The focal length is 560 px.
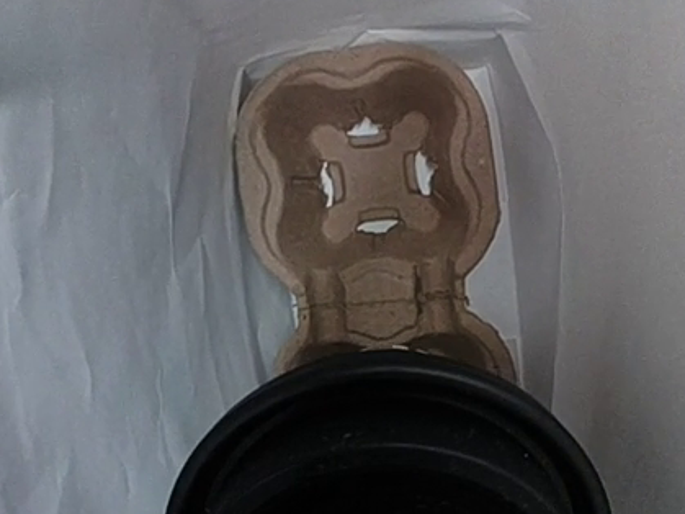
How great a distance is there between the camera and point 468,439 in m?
0.08

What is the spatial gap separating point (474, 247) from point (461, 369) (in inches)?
6.33

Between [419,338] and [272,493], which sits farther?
[419,338]

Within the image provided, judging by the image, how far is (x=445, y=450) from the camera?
0.245 ft

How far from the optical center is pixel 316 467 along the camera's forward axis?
0.248 ft

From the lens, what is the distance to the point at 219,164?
0.26 metres

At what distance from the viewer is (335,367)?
91mm

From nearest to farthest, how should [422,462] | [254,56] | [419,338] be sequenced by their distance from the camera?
[422,462]
[419,338]
[254,56]

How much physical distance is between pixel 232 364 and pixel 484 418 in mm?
192

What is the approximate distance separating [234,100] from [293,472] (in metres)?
0.22

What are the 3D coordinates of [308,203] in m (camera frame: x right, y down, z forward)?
(-0.016, -0.025, 0.267)

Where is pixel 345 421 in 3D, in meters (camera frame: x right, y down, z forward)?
(0.000, 0.025, 0.084)

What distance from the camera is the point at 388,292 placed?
253 mm

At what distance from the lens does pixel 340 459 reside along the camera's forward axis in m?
0.08

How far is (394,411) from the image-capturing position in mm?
85

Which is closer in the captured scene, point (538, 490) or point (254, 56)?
point (538, 490)

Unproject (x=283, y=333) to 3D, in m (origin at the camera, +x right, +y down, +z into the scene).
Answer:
(-0.029, 0.038, 0.274)

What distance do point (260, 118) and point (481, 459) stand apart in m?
0.21

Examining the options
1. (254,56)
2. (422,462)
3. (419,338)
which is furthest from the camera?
(254,56)

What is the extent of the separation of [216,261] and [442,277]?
0.11 m

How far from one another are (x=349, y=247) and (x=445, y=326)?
0.191 ft

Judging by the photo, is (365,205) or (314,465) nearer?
(314,465)

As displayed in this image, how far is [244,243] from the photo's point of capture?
0.877 feet
